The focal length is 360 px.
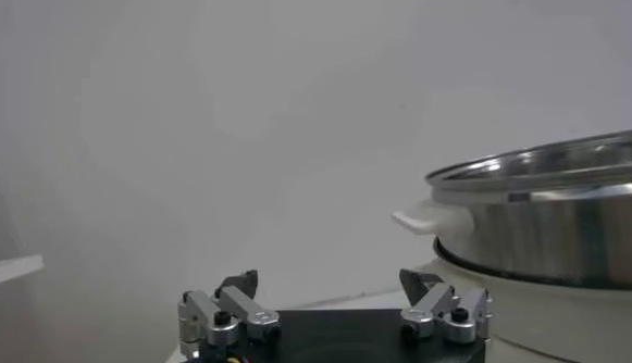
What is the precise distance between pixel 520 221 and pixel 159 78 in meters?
0.599

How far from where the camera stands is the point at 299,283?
0.652 metres

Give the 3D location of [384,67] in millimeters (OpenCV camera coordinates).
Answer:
(119, -197, 627)

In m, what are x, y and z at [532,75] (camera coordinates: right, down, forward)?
(0.378, -0.185, 0.630)

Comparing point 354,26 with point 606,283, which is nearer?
point 606,283

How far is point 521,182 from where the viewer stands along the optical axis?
0.773ft

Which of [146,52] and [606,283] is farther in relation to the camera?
[146,52]

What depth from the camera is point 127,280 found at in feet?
2.132

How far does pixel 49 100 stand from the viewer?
0.623 metres

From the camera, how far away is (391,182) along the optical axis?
641 millimetres

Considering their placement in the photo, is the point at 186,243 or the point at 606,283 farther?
the point at 186,243

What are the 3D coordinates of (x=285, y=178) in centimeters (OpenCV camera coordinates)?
(-5.4, -0.5, 63.9)

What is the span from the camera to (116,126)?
0.628 m

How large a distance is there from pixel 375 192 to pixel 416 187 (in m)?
0.073

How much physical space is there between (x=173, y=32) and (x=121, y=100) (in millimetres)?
151

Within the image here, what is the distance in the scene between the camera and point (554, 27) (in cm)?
62.5

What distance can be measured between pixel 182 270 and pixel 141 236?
95mm

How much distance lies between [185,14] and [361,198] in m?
0.442

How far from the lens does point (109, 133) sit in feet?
2.064

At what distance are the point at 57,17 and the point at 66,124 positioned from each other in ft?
0.594

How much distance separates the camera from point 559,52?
627 mm
